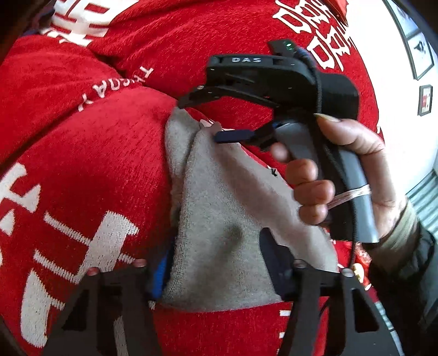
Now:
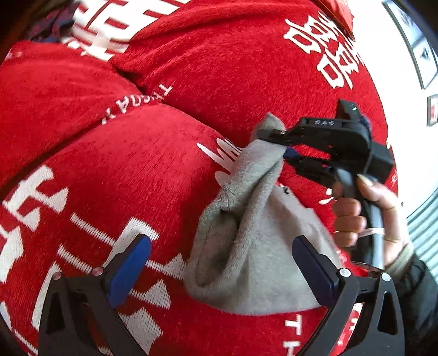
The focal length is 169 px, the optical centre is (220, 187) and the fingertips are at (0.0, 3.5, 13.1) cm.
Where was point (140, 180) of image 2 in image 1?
[115, 169]
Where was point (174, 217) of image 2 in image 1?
[154, 206]
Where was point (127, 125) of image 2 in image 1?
[104, 110]
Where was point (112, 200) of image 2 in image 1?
[85, 193]
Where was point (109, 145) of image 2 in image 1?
[83, 133]
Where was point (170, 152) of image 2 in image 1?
[149, 136]
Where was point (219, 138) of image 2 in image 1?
[203, 119]
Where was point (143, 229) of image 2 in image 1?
[121, 223]
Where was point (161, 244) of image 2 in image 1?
[141, 238]
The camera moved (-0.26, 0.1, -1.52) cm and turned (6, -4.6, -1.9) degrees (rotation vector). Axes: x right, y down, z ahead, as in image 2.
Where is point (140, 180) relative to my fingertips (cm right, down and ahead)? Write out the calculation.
Same point in image 1: (115, 169)
Lens distortion: too large to triangulate
Depth ~ 14.4 cm
Right of the camera ~ -7.5 cm
Down from the camera ~ -0.6 cm
Offset = (right, down, depth) - fingertips = (-7.5, -0.6, 14.4) - (0.0, 3.5, 13.1) = (-7.5, -4.1, 1.3) cm
Would closing now pinch that exact spot? no
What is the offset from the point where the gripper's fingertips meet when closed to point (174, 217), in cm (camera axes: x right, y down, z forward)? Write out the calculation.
Same point in image 1: (154, 206)
Lens distortion: small
With the camera's turn undone = (154, 206) rotated by (-6, 4.6, 1.9) degrees = (167, 221)
Shift in x = 167 - 174 = -7 px, too small to triangulate
Depth ~ 14.2 cm
Right of the camera ~ -4.1 cm
Down from the camera ~ 2.6 cm
Offset = (right, down, depth) - fingertips = (-4.1, 2.6, 14.2) - (0.0, 3.5, 13.1) = (-4.1, -0.9, 1.1) cm
Would closing now pinch that exact spot? maybe
